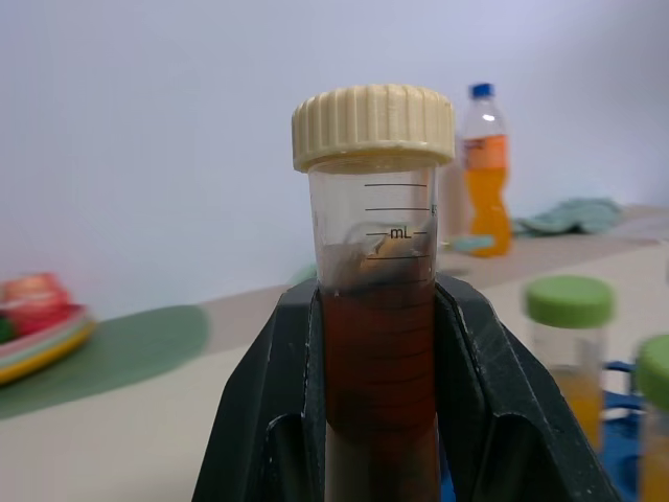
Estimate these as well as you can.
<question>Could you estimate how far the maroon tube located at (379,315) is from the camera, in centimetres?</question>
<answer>Close to 7.8 centimetres.</answer>
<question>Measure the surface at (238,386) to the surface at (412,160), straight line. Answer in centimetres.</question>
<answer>~4.9 centimetres</answer>
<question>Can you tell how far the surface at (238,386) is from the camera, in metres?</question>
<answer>It's roughly 0.065 metres from the lens.</answer>
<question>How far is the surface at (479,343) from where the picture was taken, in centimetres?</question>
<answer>Roughly 6.8 centimetres from the viewpoint.</answer>
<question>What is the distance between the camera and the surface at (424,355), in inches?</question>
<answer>Maybe 3.2 inches.</answer>
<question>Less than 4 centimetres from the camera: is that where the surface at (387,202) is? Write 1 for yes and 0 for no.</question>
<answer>0</answer>
